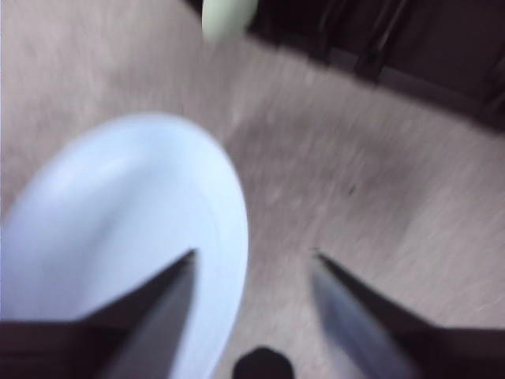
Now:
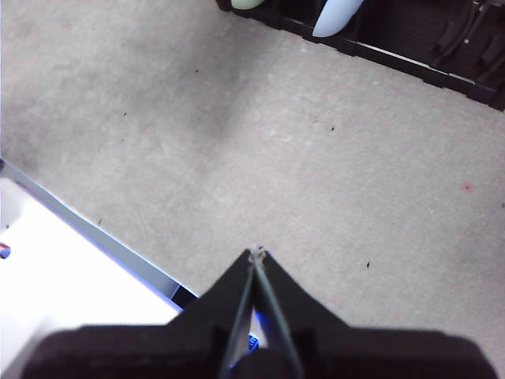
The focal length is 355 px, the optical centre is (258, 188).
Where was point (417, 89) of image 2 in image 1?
[468, 133]
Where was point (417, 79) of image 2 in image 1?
[466, 118]
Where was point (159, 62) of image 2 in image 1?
[138, 99]
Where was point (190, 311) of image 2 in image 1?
on the gripper
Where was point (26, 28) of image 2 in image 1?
out of view
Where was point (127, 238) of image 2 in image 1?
hidden
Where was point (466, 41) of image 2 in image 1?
out of view
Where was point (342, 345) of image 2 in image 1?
on the gripper
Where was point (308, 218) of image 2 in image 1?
hidden
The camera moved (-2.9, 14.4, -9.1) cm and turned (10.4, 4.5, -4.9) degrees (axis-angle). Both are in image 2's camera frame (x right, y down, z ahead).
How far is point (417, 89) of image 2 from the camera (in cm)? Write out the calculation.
Match in image 1: (468, 133)
Lens distortion: small
Corrected for the turn = (468, 133) rotated by (-10.4, -4.5, 4.9) degrees = (432, 215)
Shift in y = 215 - 89 = 126 px
Pixels from centre = 215 - 188 = 27 px
Depth = (focal length × move down - pixels from centre × move ahead) / shift = (355 × 14.4 - 27 × (-9.1)) / 126 = (5112 - (-245.7)) / 126 = 5357.7 / 126 = 42.5 cm
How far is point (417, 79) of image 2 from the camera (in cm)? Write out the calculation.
Match in image 1: (466, 118)
Lens distortion: small
Corrected for the turn = (466, 118) rotated by (-10.4, -4.5, 4.9) degrees = (430, 201)
Shift in y = 201 - 79 = 122 px
Pixels from centre = 201 - 188 = 13 px
Depth = (focal length × move down - pixels from centre × move ahead) / shift = (355 × 14.4 - 13 × (-9.1)) / 122 = (5112 - (-118.3)) / 122 = 5230.3 / 122 = 42.9 cm
